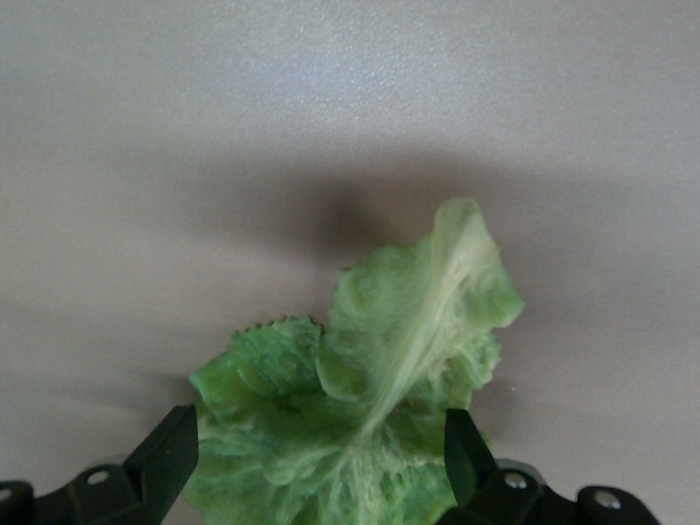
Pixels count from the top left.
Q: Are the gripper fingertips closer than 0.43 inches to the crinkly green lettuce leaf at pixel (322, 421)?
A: Nope.
